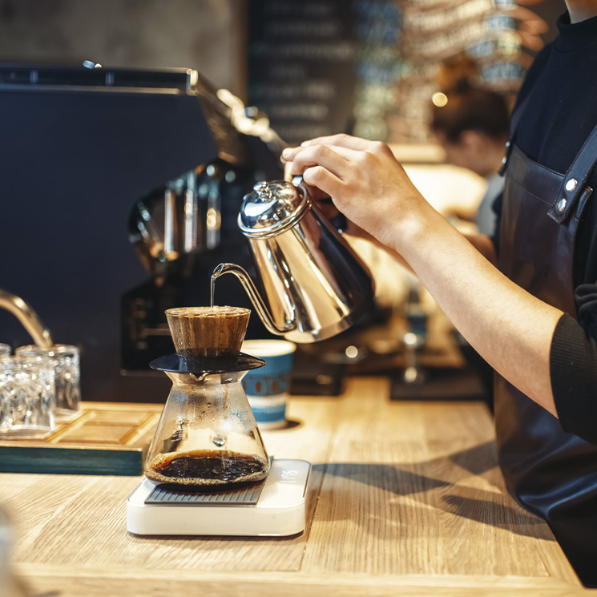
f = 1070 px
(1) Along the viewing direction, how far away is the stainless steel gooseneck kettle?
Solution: 1.020 meters
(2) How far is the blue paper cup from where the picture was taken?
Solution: 1.213 meters
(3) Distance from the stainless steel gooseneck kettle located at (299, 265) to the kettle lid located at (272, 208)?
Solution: 0.064 meters
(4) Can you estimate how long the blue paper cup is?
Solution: 0.100 meters
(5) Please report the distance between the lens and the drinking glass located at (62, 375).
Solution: 1.161 meters
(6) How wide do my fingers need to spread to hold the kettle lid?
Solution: 0.069 meters
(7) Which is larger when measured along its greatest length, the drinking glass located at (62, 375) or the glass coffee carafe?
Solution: the glass coffee carafe
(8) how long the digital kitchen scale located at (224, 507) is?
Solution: 0.151 meters
